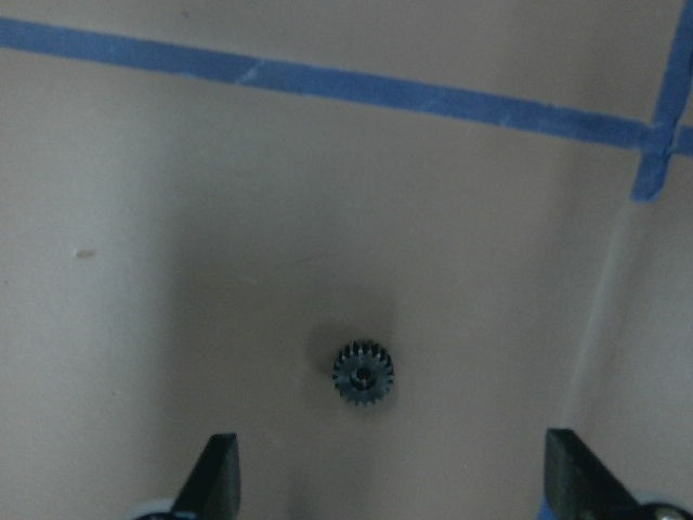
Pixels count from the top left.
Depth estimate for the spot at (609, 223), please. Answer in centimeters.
17.5 centimeters
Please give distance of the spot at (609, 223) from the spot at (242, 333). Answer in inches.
5.4 inches
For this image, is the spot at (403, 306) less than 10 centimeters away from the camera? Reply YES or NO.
NO
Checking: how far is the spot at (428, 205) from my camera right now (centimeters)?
17.6 centimeters
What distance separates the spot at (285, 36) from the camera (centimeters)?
16.8 centimeters
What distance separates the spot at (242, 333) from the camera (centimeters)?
18.8 centimeters
